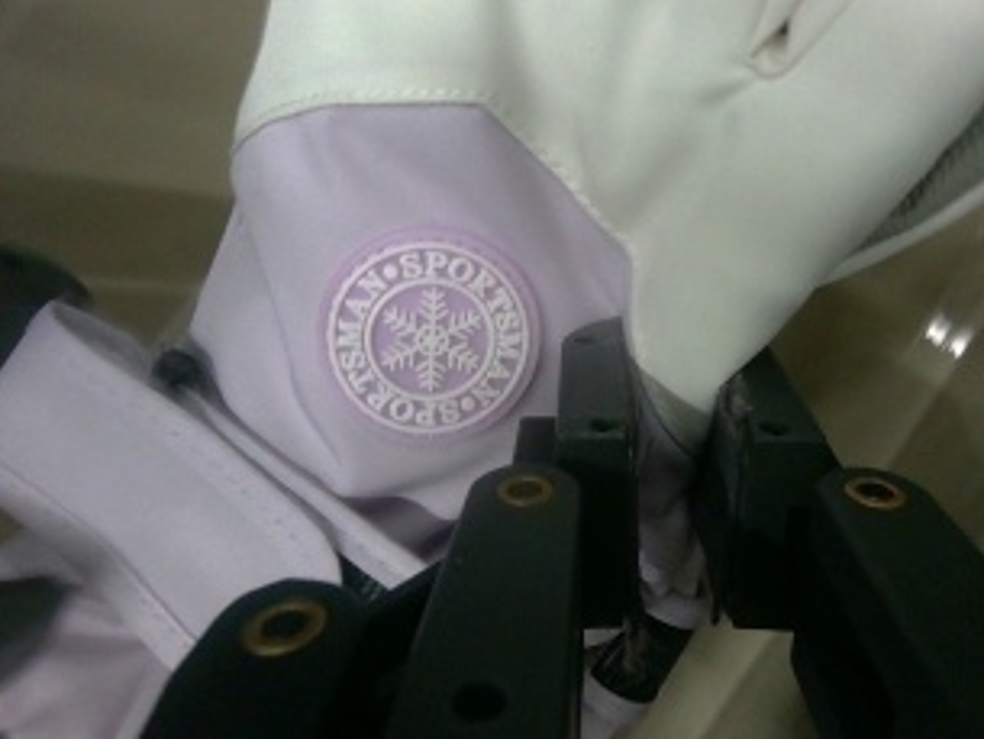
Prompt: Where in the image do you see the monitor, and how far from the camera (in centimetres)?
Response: There isn't a monitor in this view.

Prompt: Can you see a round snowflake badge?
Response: Yes

